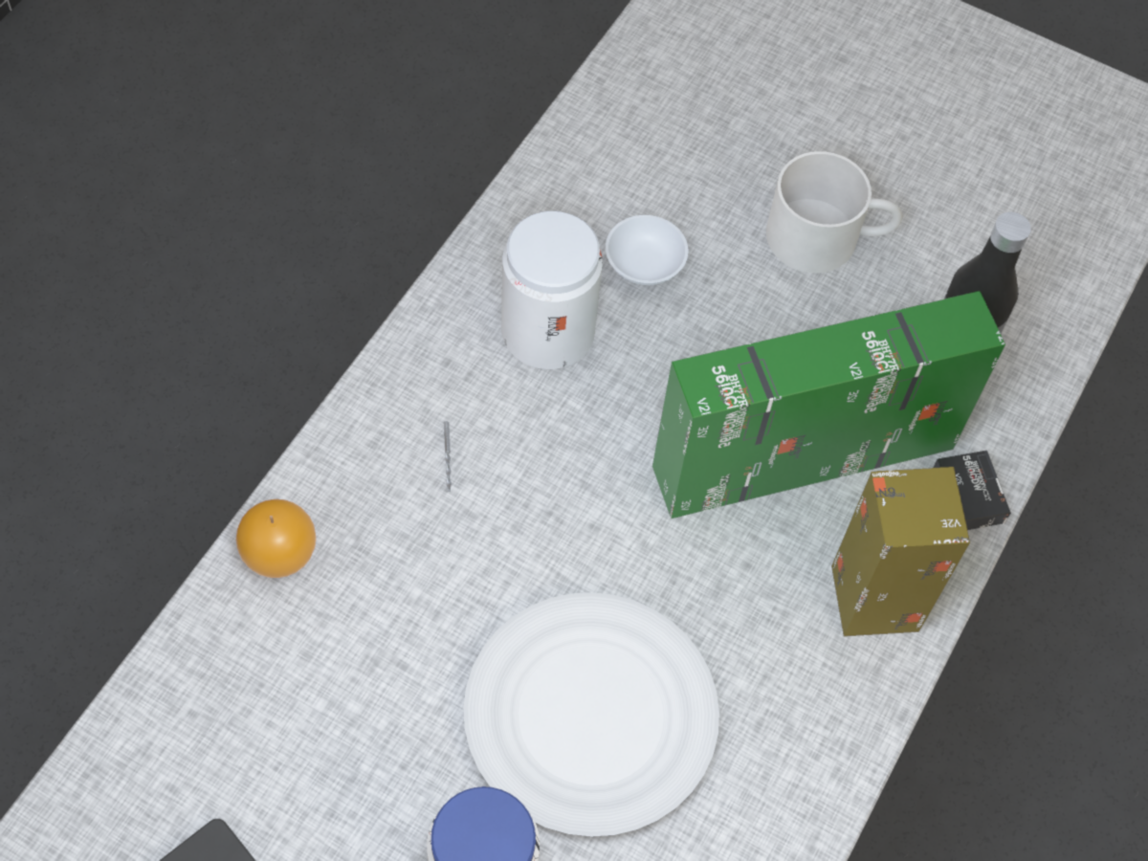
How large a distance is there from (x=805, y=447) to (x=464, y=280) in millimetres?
387

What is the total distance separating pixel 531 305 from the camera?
5.035 feet

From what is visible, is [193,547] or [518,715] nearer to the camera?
[518,715]

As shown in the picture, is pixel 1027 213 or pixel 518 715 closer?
pixel 518 715

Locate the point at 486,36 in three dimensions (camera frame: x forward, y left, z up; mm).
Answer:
(2732, 139, 626)

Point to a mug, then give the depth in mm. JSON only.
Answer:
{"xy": [826, 202], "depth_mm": 1737}

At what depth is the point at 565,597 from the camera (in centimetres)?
149.7

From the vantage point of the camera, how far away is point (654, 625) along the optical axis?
4.888 ft

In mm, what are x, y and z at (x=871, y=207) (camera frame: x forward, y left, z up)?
(1663, -288, 216)

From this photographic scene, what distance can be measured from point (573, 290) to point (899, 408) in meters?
0.304

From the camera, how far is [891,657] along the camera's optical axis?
1501mm

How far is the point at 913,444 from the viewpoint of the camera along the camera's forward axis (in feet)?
5.146

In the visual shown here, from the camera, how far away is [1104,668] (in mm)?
2248

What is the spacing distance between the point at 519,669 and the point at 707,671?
0.161 m

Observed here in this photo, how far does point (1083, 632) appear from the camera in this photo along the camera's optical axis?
2.272 metres

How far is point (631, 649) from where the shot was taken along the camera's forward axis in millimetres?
1486

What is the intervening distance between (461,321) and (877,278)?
1.358 feet

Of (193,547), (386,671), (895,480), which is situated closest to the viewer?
(895,480)
